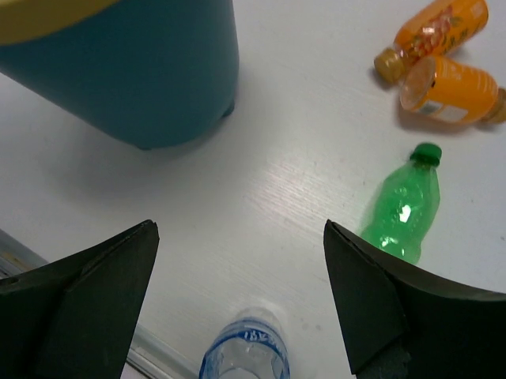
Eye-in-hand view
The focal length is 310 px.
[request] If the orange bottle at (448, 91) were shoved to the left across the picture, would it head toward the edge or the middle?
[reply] The middle
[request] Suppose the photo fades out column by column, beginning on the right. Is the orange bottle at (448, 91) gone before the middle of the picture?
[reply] Yes
